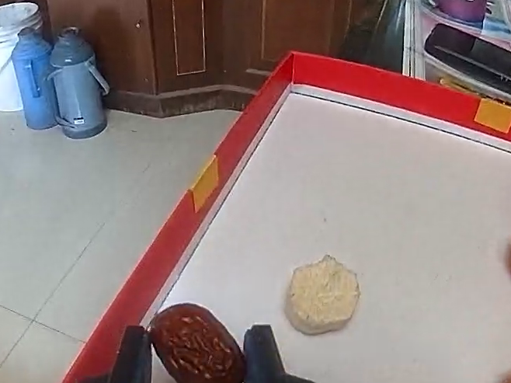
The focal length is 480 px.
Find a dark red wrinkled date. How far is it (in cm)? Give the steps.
Location: (199, 362)
Edge pixels: (168, 374), (226, 329)
Size in the image = √((226 − 168)² + (374 − 329)²) = 73 px
Actual size ≈ 1.9 cm
Depth = focal length × actual size / size in the image = 480 × 1.9 / 73 = 12.5 cm
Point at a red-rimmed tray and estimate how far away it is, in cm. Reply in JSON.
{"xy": [482, 113], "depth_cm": 24.6}
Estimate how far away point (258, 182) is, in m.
0.229
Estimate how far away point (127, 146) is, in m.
1.573
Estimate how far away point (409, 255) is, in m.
0.192
